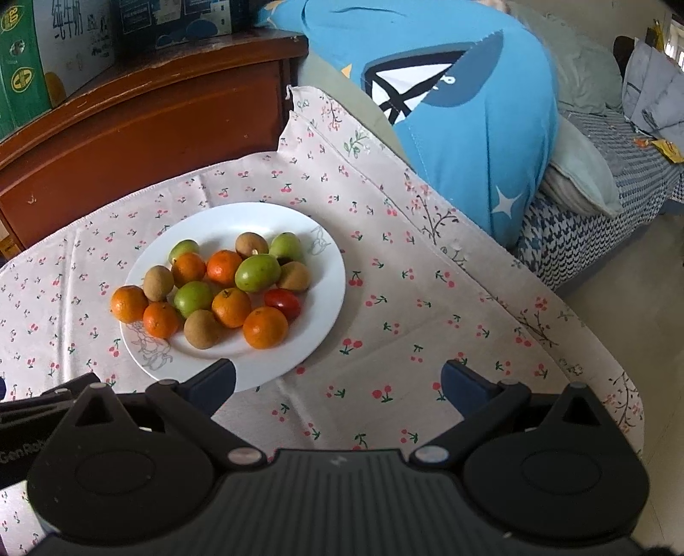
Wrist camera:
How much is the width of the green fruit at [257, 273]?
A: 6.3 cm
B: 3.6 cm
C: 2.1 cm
B: 3.6 cm
